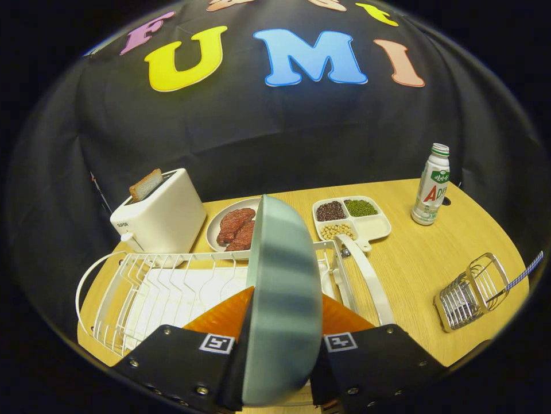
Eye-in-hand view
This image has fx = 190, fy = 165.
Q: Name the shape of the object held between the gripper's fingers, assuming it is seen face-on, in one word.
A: Round
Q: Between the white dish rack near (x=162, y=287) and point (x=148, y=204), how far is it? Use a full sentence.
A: The segment joining point (x=148, y=204) and the white dish rack near (x=162, y=287) has a length of 18.0 centimeters.
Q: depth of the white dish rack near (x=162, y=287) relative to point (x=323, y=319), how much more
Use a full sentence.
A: The depth gap between point (x=323, y=319) and the farther white dish rack near (x=162, y=287) is 19.3 centimeters.
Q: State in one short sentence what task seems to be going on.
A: The gripper seems to be moving a plate to or from the dish rack.
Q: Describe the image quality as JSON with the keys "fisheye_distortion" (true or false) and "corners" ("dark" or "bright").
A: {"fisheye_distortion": true, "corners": "dark"}
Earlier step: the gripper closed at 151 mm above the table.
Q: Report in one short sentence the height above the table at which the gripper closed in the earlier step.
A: The gripper closed at 151 mm above the table.
